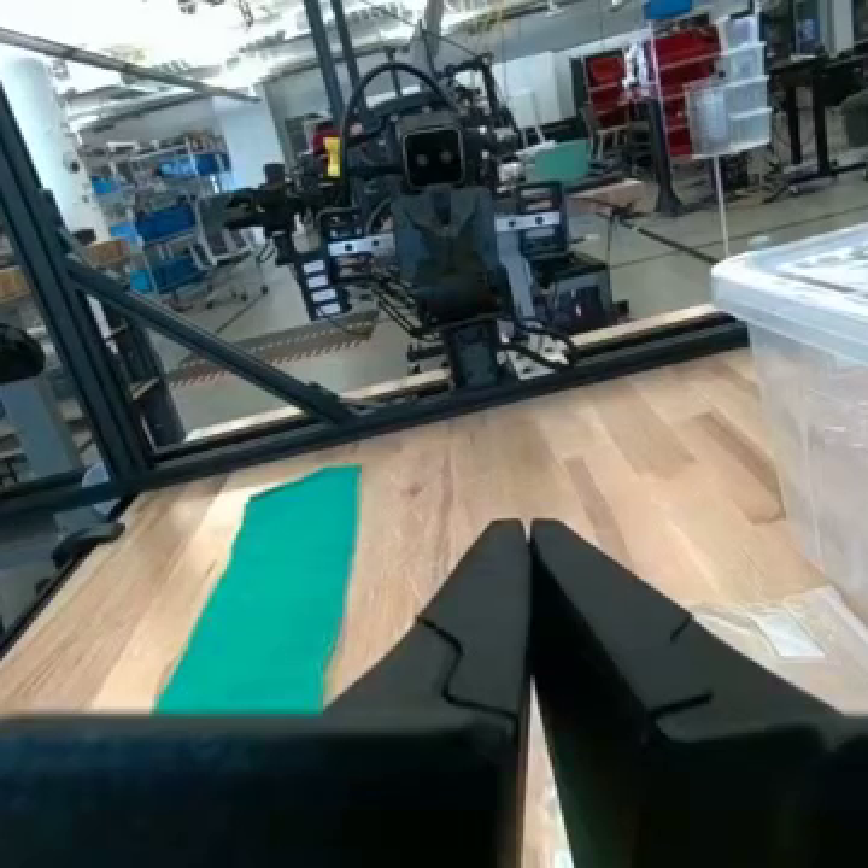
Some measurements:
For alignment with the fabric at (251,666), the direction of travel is left.
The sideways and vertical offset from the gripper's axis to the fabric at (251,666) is 126 millimetres left and 224 millimetres down.
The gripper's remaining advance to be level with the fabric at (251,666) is 267 millimetres.
